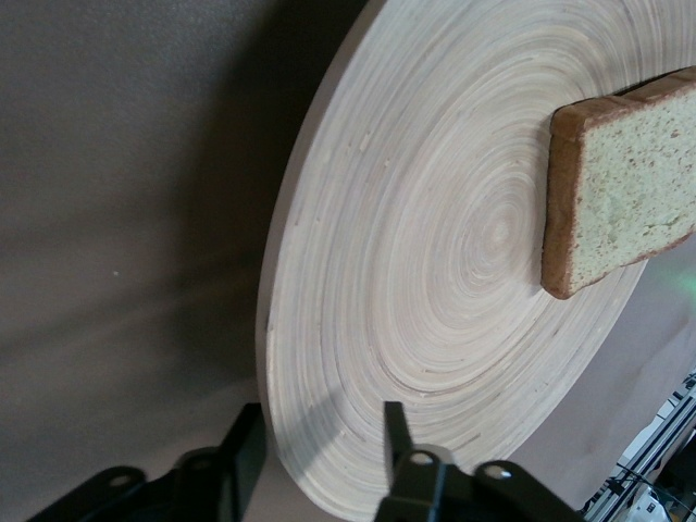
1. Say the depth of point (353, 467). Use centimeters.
18.4 cm
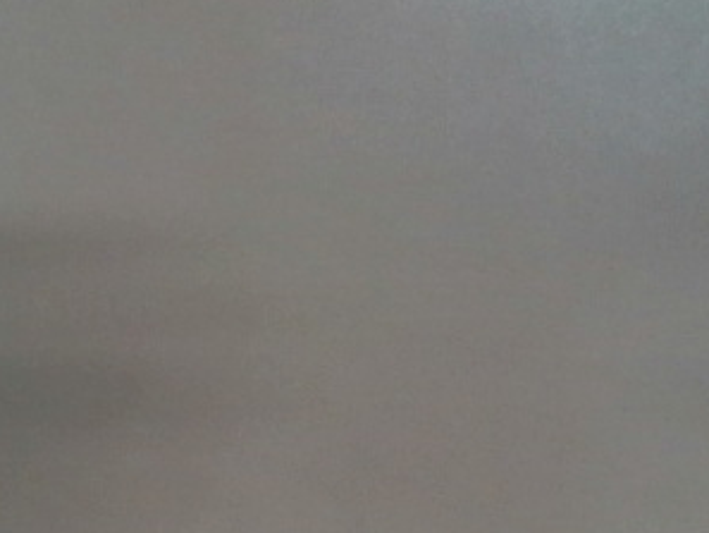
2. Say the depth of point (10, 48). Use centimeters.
50.7 cm
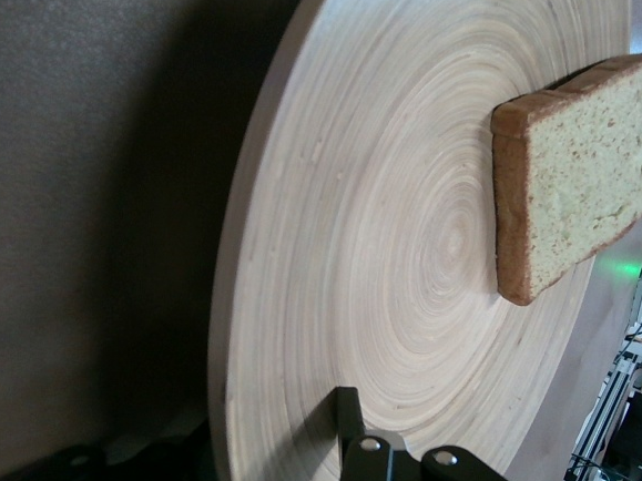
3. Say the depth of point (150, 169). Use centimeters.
10.6 cm
